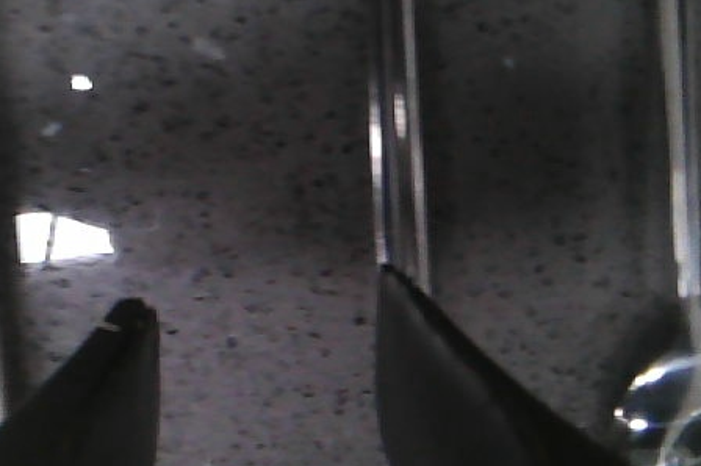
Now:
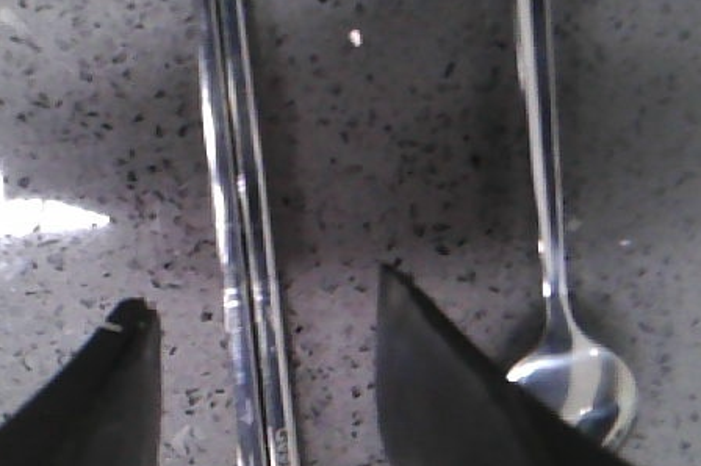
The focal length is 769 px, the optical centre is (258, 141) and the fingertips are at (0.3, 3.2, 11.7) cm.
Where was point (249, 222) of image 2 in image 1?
[406, 232]
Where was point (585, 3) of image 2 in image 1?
out of view
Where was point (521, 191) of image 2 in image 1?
[654, 203]
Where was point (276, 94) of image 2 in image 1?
[434, 114]
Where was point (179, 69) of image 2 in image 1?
[348, 92]
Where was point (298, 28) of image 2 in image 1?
[458, 55]
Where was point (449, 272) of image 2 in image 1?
[585, 279]
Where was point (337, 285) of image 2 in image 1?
[481, 291]
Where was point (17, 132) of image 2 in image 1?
[201, 149]
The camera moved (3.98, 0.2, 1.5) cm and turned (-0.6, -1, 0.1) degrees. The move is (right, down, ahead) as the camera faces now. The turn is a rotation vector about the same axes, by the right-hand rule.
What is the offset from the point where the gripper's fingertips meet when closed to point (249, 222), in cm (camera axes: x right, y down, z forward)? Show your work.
Match in image 1: (406, 232)
Lens distortion: small
Corrected for the turn = (406, 232) rotated by (0.6, 1, -0.1) degrees = (420, 224)
Parallax in x = 420 − 249 = 171 px
Pixels from centre = 420 − 258 = 162 px
Depth = (focal length × move right − pixels from centre × move ahead) ÷ parallax = (769 × 3.98 − 162 × 1.5) ÷ 171 = (3060.62 − 243) ÷ 171 = 2817.62 ÷ 171 = 16.5 cm
Right of the camera = (x − centre x) × depth ÷ focal length = (249 − 258) × 16.5 ÷ 769 = -0.2 cm
Down from the camera = (y − centre y) × depth ÷ focal length = (222 − 141) × 16.5 ÷ 769 = 1.7 cm
From the fingertips = (right, down, depth) − fingertips = (-0.2, 1.7, 16.5) − (0.3, 3.2, 11.7) = (-0.5, -1.5, 4.8) cm
Between the fingers? no
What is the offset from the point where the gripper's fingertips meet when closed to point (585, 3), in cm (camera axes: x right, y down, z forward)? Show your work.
Match in image 1: out of view, so can't triangulate
Depth ≈ 15.9 cm
Right of the camera = (x − centre x) × depth ÷ focal length = (585 − 258) × 15.9 ÷ 769 = 6.8 cm
Down from the camera = (y − centre y) × depth ÷ focal length = (3 − 141) × 15.9 ÷ 769 = -2.9 cm
From the fingertips = (right, down, depth) − fingertips = (6.8, -2.9, 15.9) − (0.3, 3.2, 11.7) = (6.5, -6.1, 4.2) cm
Between the fingers? no
